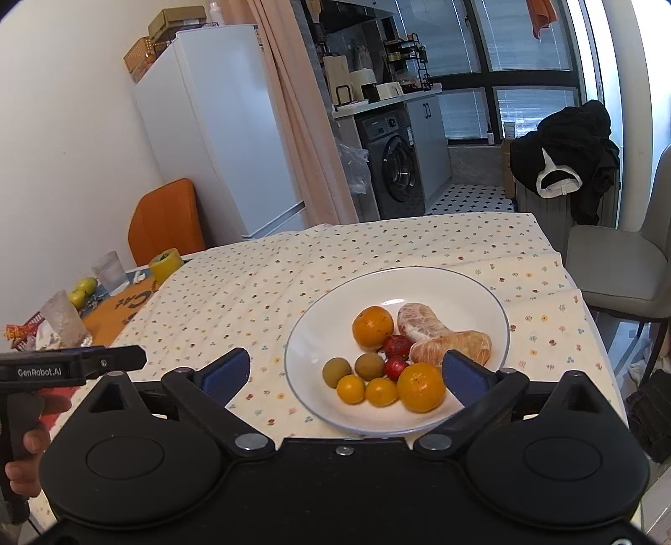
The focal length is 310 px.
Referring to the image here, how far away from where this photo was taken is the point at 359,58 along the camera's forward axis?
2204 mm

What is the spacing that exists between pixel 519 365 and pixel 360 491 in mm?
253

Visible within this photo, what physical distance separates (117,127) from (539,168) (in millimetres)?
1769

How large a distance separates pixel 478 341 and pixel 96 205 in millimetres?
1502

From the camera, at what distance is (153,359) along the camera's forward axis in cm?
38.7

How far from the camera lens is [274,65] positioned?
1045mm

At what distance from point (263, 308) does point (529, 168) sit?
1.012m

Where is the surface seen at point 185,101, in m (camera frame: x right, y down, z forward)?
(-0.573, -0.634, 0.891)

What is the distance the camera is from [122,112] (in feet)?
3.392

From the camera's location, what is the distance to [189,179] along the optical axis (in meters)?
1.133

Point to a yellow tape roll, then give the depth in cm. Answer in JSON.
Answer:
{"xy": [166, 264], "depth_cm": 60.5}

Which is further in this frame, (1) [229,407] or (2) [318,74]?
(2) [318,74]

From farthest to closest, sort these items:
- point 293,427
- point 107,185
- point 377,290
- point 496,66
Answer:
point 496,66
point 107,185
point 377,290
point 293,427

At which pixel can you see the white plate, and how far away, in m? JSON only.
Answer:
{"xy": [474, 293], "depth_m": 0.293}

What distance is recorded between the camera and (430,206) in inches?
92.43

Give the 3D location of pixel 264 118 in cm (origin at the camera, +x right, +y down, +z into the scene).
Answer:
(-31.9, -63.1, 109.5)

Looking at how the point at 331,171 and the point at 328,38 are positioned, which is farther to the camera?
the point at 328,38

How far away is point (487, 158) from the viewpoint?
232.8 cm

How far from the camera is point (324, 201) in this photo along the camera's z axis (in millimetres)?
1356

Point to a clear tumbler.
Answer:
(110,273)
